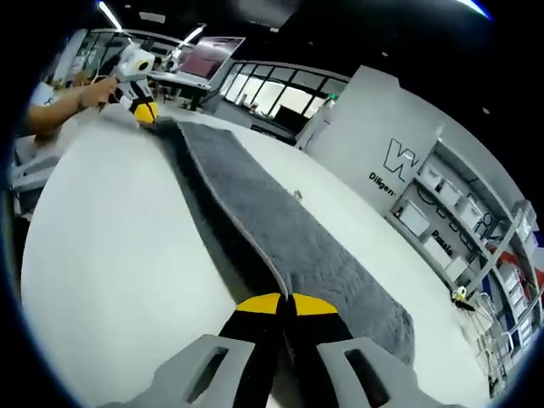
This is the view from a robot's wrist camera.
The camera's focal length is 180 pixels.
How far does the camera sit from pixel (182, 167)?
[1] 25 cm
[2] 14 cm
[1] 25 cm
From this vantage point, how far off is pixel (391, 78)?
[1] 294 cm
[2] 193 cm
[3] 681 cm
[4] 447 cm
[2] 193 cm
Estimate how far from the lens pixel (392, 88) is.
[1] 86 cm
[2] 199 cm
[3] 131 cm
[2] 199 cm
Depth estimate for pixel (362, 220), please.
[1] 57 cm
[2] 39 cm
[1] 57 cm
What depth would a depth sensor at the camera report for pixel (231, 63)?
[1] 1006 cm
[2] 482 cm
[2] 482 cm
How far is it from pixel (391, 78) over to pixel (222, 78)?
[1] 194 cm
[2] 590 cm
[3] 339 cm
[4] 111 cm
[2] 590 cm
